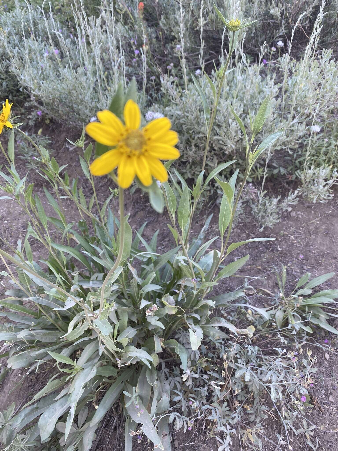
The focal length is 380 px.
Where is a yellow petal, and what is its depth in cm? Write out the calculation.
Position in the image: (102, 133)
Edge pixels: (86, 126), (118, 141)
Apparent size = sqrt((118 - 86)^2 + (141 - 126)^2) = 35 px
Real size: about 2.6 cm
Distance from the camera = focal length * real size / apparent size = 380 * 2.6 / 35 = 28.2 cm
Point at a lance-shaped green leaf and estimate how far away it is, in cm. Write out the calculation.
Position in the image: (203, 101)
Edge pixels: (191, 74), (207, 126)
Apparent size = sqrt((207 - 191)^2 + (126 - 74)^2) = 54 px
Real size: about 6.6 cm
Distance from the camera = focal length * real size / apparent size = 380 * 6.6 / 54 = 46.4 cm
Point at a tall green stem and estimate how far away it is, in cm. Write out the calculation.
Position in the image: (217, 100)
Edge pixels: (202, 169), (234, 31)
Apparent size = sqrt((234 - 202)^2 + (169 - 31)^2) = 142 px
Real size: about 15.6 cm
Distance from the camera = focal length * real size / apparent size = 380 * 15.6 / 142 = 41.7 cm
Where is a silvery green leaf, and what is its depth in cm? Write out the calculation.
Position in the image: (144, 422)
Edge pixels: (127, 398), (162, 448)
Apparent size = sqrt((162 - 127)^2 + (448 - 398)^2) = 61 px
Real size: about 7.6 cm
Distance from the camera = focal length * real size / apparent size = 380 * 7.6 / 61 = 47.3 cm
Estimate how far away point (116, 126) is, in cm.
27.4
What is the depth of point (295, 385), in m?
0.52
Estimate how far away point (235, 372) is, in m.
0.54
